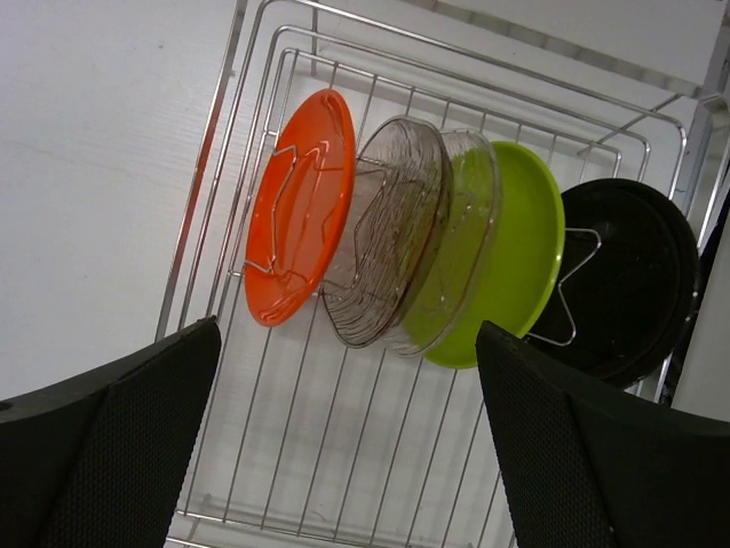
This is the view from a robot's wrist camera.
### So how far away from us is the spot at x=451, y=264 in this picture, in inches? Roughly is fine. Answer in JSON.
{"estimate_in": 9}

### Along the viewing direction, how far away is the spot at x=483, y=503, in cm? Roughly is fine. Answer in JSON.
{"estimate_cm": 39}

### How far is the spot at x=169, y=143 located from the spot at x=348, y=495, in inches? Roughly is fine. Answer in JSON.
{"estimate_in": 13}

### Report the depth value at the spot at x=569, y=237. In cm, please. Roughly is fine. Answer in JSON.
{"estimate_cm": 32}

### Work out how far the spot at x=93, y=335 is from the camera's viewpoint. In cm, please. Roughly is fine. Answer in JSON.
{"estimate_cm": 35}

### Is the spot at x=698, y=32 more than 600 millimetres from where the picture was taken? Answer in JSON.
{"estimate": false}

